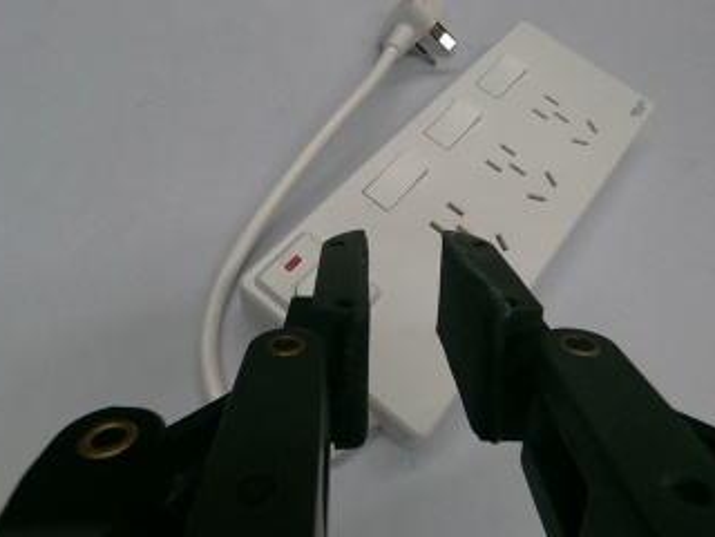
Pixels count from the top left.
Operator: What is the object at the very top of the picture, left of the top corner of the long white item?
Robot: It is a white electrical plug with metal prongs.
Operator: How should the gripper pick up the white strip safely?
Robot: Grip its sides, not the cord.
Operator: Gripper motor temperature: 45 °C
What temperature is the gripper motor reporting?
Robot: The gripper motor is reporting 45 °C.
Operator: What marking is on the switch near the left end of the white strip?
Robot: A small red mark
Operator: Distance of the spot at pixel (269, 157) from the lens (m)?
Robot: 0.229
